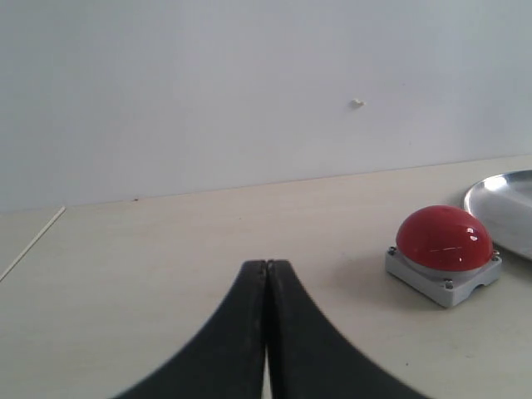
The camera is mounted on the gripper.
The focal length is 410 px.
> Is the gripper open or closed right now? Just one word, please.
Closed
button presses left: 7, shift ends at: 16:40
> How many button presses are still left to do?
7 presses
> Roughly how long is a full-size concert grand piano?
About 2.7 metres
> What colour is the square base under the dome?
Light grey
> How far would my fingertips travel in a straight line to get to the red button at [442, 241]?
about 32.9 centimeters
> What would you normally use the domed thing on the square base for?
Pressing to trigger something
